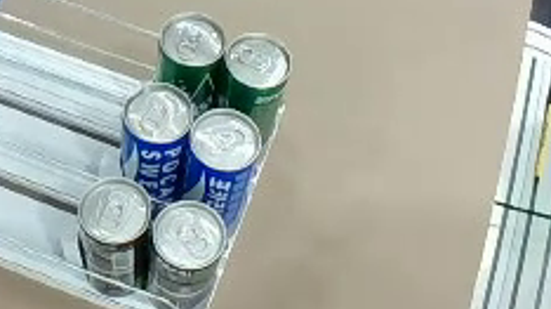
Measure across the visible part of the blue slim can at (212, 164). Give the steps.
Real span ≈ 5.1 cm
Endpoints: (188, 158), (254, 176)
Span in the image = √((254 - 188)² + (176 - 158)²) = 68 px
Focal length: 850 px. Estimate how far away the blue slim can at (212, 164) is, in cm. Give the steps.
Distance from the camera = focal length × real span / span in the image = 850 × 5.1 / 68 = 63.8 cm
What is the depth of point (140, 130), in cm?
60.2
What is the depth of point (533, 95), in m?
1.004
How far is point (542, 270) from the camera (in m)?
0.896
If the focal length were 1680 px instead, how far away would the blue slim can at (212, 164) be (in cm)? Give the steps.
Distance from the camera = focal length × real span / span in the image = 1680 × 5.1 / 68 = 126.0 cm
